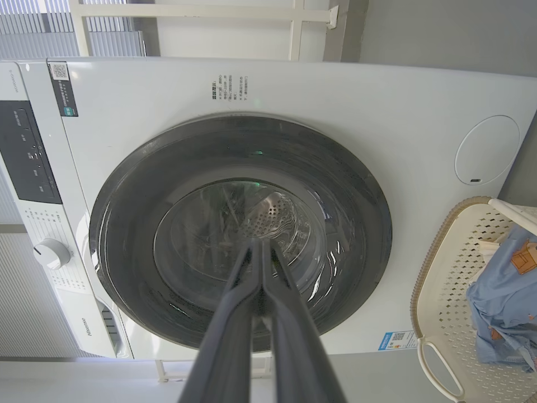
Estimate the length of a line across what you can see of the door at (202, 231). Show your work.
True size ≈ 41.2 cm
Endpoints: (97, 244), (388, 210)
Size in pixels = √((388 − 97)² + (244 − 210)²) = 293 px
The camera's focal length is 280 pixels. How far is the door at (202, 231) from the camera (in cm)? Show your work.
Distance from the camera = focal length × true size ÷ size in pixels = 280 × 41.2 ÷ 293 = 39.4 cm
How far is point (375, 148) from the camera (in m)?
0.383
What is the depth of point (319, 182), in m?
0.370
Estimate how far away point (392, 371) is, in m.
0.767
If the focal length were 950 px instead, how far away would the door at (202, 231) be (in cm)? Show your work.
Distance from the camera = focal length × true size ÷ size in pixels = 950 × 41.2 ÷ 293 = 133.6 cm
